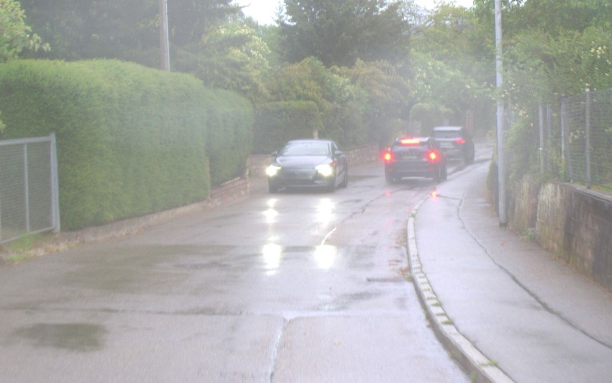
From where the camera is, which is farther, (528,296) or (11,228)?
(11,228)

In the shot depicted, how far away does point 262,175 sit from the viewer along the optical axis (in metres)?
43.9

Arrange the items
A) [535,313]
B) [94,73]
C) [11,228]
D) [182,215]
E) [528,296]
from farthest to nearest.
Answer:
[182,215] > [94,73] > [11,228] > [528,296] > [535,313]

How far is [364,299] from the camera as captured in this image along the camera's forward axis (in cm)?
1515

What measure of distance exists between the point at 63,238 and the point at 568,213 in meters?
7.07

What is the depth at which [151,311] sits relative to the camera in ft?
46.2

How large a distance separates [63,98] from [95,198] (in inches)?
66.4

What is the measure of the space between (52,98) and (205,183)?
10883mm

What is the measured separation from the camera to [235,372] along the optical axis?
415 inches

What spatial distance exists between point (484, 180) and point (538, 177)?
16842 mm

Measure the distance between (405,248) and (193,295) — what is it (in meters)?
6.44

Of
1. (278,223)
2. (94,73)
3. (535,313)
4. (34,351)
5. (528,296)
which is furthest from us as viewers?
(278,223)

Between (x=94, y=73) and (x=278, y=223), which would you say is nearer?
(x=94, y=73)

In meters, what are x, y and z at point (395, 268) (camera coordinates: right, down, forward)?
(1.03, 0.88, 18.09)

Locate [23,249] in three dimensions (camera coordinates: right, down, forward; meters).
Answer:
(-3.61, 0.74, 19.98)

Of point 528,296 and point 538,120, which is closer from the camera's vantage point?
point 528,296

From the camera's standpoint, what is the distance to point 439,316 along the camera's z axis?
13.8 metres

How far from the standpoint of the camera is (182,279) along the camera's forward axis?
1676 cm

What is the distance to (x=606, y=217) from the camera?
1585cm

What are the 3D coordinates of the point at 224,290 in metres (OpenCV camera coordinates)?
(-0.82, 0.98, 15.71)

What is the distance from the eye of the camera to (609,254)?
15554 millimetres

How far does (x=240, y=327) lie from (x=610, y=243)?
4.45m

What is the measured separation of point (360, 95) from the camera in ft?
195
